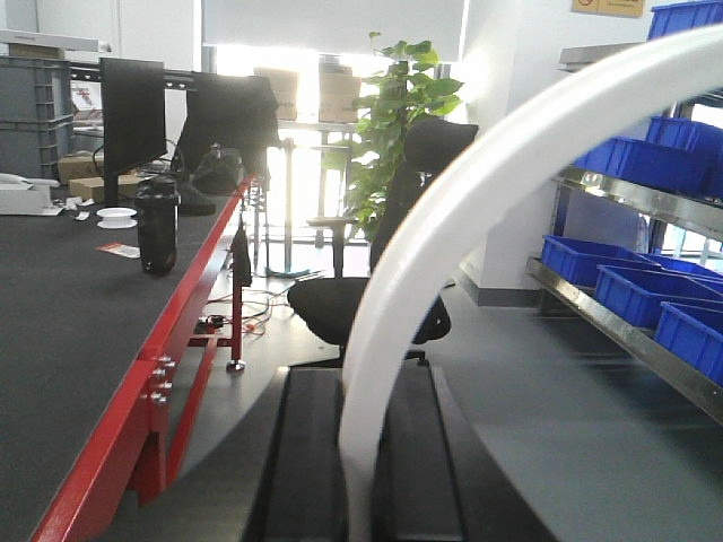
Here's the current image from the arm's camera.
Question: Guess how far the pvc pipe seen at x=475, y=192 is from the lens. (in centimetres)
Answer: Measured from the camera, the pvc pipe seen at x=475, y=192 is 7.9 centimeters away.

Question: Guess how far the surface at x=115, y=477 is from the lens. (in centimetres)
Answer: Measured from the camera, the surface at x=115, y=477 is 68.1 centimeters away.

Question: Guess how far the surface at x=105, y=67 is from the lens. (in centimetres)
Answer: Measured from the camera, the surface at x=105, y=67 is 146.3 centimeters away.

